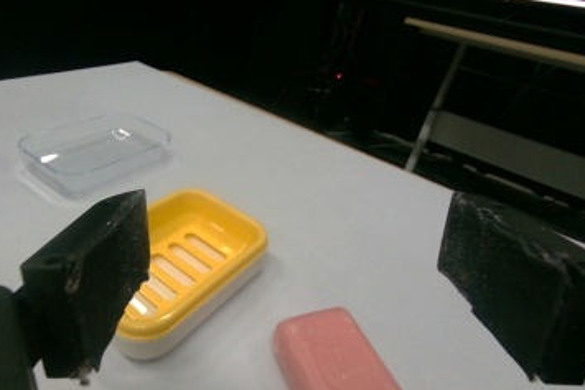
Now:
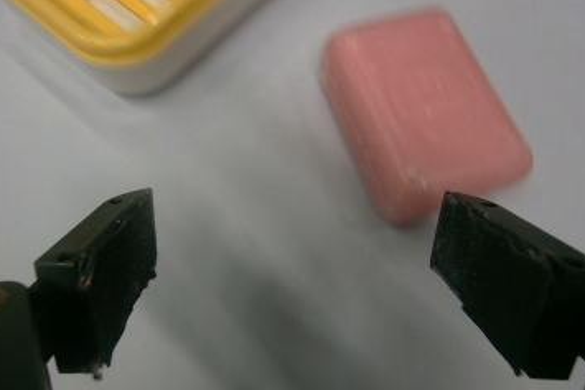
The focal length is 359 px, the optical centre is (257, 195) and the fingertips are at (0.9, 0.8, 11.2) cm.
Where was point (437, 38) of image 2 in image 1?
[342, 325]
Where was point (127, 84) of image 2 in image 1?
[142, 353]
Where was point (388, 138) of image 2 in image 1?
out of view
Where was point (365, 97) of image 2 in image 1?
[303, 365]
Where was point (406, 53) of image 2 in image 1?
[325, 335]
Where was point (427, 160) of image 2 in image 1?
out of view
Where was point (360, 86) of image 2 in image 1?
[299, 357]
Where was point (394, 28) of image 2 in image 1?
[316, 318]
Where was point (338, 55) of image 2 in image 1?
[284, 334]
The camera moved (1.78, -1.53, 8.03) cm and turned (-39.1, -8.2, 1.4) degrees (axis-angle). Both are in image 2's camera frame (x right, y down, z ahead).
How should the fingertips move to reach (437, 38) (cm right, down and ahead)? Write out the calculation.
Match in image 1: (342, 325)
Lens distortion: small
Without the rotation = (342, 325) rotated by (39.1, 8.2, -1.4) degrees = (400, 67)
Parallax in x = 400 − 437 = -37 px
Pixels from centre = 400 − 257 = 143 px
Depth = (focal length × move right − pixels from centre × move ahead) ÷ parallax = (359 × 1.78 − 143 × 8.03) ÷ (-37) = (639.02 − 1148.29) ÷ (-37) = -509.27 ÷ (-37) = 13.8 cm
Right of the camera = (x − centre x) × depth ÷ focal length = (437 − 257) × 13.8 ÷ 359 = 6.9 cm
Down from the camera = (y − centre y) × depth ÷ focal length = (38 − 195) × 13.8 ÷ 359 = -6.0 cm
Offset = (right, down, depth) − fingertips = (6.9, -6.0, 13.8) − (0.9, 0.8, 11.2) = (6.0, -6.8, 2.6) cm
Between the fingers? no
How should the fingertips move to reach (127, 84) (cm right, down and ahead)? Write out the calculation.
Match in image 1: (142, 353)
Lens distortion: small
Without the rotation = (142, 353) rotated by (39.1, 8.2, -1.4) degrees = (203, 97)
Parallax in x = 203 − 127 = 76 px
Pixels from centre = 203 − 257 = -54 px
Depth = (focal length × move right − pixels from centre × move ahead) ÷ parallax = (359 × 1.78 − (-54) × 8.03) ÷ 76 = (639.02 − (-433.62)) ÷ 76 = 1072.64 ÷ 76 = 14.1 cm
Right of the camera = (x − centre x) × depth ÷ focal length = (127 − 257) × 14.1 ÷ 359 = -5.1 cm
Down from the camera = (y − centre y) × depth ÷ focal length = (84 − 195) × 14.1 ÷ 359 = -4.4 cm
Offset = (right, down, depth) − fingertips = (-5.1, -4.4, 14.1) − (0.9, 0.8, 11.2) = (-6.0, -5.2, 2.9) cm
Between the fingers? no
